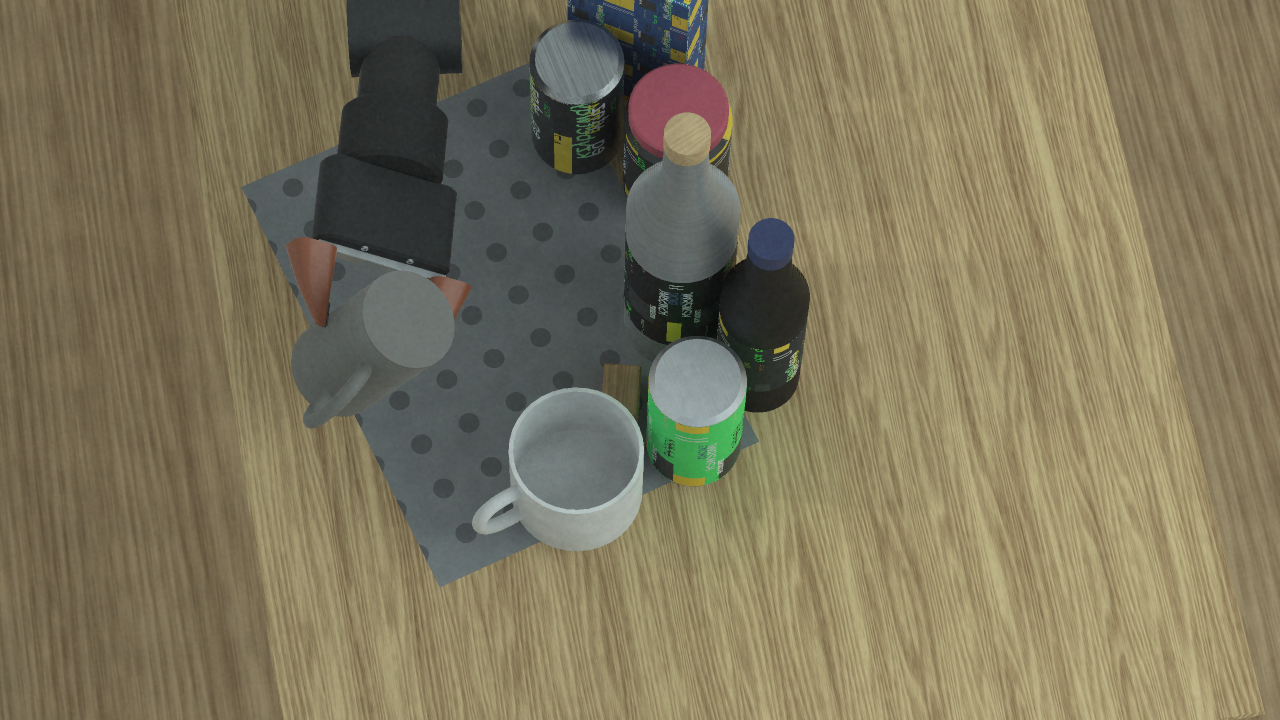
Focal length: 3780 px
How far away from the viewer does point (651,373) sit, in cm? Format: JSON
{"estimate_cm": 254}
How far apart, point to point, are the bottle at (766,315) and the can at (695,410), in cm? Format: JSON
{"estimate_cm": 8}
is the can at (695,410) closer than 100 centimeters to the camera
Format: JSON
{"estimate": false}
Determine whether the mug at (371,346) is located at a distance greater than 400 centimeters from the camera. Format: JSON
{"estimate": false}
